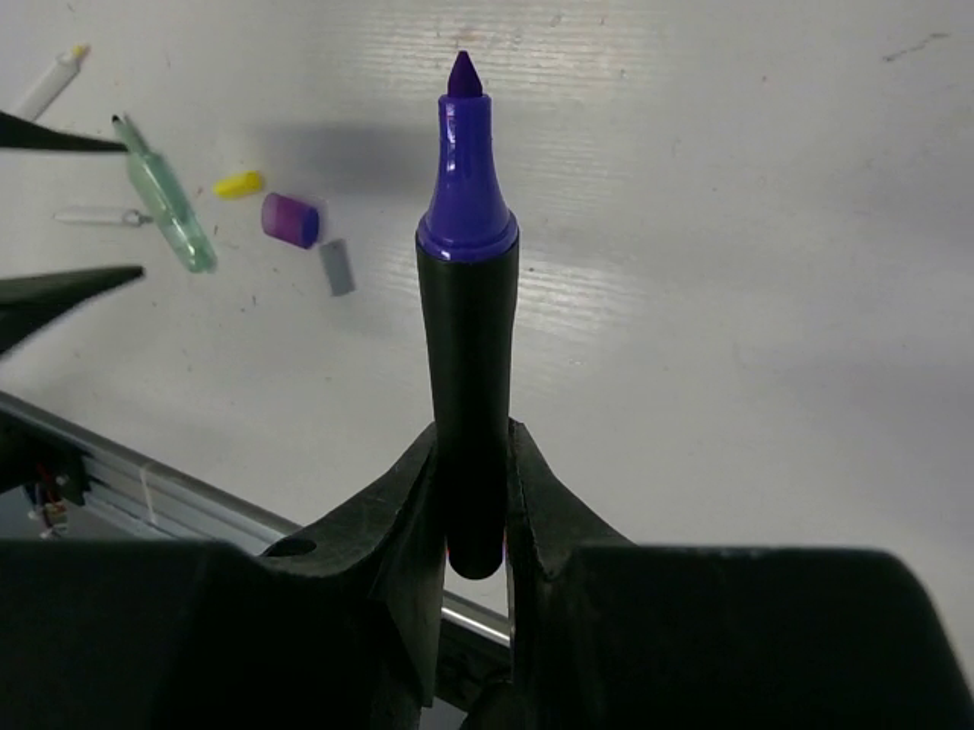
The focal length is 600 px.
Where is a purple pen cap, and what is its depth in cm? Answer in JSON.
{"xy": [289, 219], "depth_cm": 34.2}
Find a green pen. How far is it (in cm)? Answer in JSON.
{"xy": [157, 186], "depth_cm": 39.2}
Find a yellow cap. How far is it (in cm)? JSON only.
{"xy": [245, 183], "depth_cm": 35.9}
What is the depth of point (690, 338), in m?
0.271
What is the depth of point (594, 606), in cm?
3.2
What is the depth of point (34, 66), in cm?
42.7
